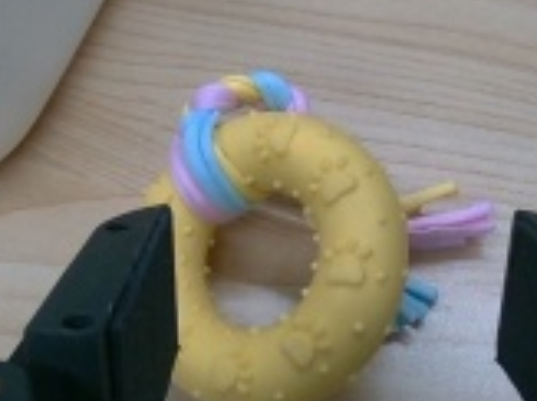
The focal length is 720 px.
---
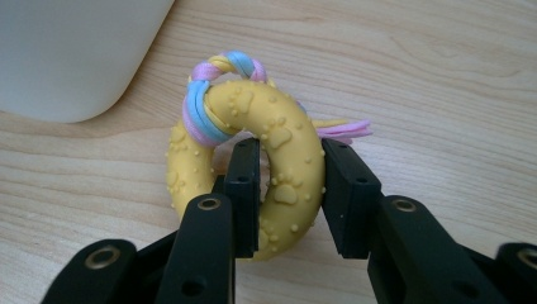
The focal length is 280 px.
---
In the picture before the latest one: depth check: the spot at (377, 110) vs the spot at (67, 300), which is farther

It would be the spot at (377, 110).

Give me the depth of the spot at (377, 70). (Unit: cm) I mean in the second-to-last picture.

Estimated at 21.6 centimeters.

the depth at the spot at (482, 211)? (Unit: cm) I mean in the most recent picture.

It's roughly 13.7 centimeters from the lens.

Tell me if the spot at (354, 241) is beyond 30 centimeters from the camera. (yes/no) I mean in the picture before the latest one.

no

